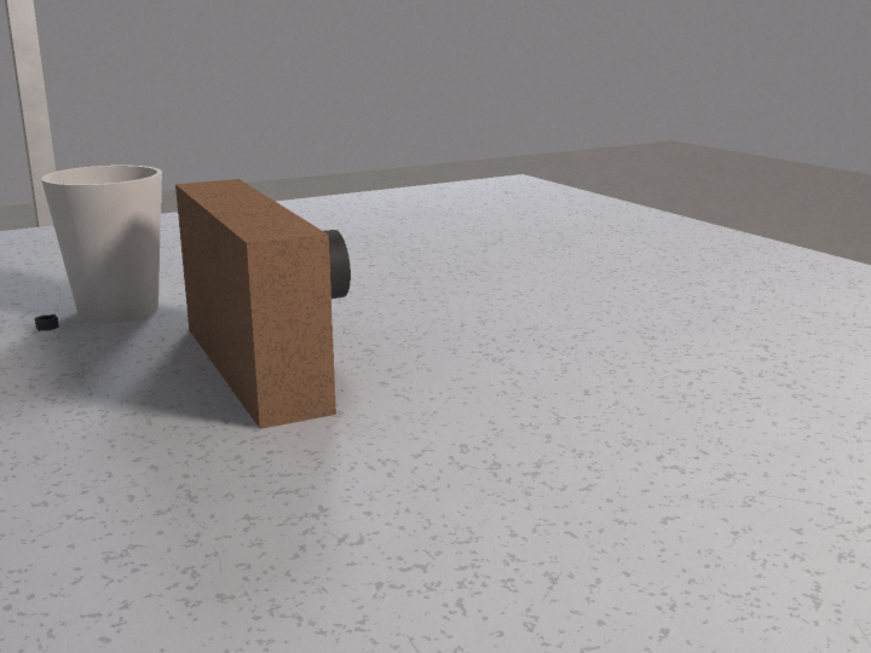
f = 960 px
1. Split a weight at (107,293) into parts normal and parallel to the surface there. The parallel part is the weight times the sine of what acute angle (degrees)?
83
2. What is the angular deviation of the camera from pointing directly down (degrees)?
71
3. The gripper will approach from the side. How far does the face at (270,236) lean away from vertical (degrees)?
88
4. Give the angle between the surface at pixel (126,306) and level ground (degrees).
83
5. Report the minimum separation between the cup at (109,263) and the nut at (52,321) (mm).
15
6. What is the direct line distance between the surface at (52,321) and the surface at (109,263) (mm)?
53
